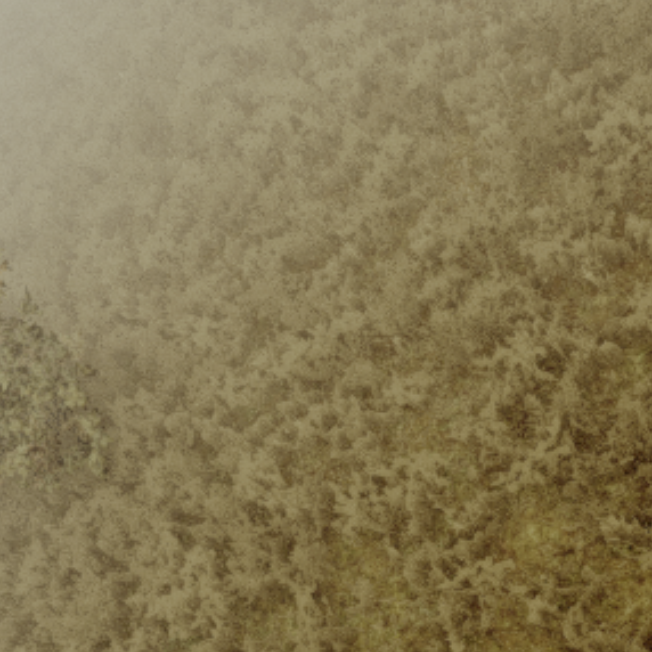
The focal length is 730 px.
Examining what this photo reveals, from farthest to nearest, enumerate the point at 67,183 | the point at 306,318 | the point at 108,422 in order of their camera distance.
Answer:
1. the point at 67,183
2. the point at 108,422
3. the point at 306,318

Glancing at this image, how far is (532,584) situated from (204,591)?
2.76 meters

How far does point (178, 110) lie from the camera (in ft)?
34.8

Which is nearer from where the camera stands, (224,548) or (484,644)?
(484,644)

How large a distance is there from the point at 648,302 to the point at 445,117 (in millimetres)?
3571

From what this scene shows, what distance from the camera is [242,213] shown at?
9306 mm

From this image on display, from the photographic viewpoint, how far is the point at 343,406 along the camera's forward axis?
6.96 meters

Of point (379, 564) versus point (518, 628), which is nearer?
point (518, 628)

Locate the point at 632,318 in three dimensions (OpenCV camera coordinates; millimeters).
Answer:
(2173, 15, 5841)

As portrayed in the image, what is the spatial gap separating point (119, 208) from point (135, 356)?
2.71 meters

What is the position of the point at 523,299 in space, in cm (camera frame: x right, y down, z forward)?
(163, -15, 677)

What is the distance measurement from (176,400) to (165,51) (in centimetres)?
638

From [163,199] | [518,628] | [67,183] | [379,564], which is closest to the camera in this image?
[518,628]

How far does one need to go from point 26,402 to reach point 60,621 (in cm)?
249

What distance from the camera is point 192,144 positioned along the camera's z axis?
11.0 metres

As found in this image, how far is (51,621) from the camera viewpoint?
275 inches

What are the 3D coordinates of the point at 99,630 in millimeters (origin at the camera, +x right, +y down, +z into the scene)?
(-2296, 3079, 6749)

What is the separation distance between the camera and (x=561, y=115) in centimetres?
741

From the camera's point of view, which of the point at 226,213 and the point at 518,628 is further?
the point at 226,213

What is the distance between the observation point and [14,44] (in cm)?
1613

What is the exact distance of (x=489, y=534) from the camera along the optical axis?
564 centimetres

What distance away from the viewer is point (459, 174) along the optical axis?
8.08 m

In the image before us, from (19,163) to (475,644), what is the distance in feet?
36.9
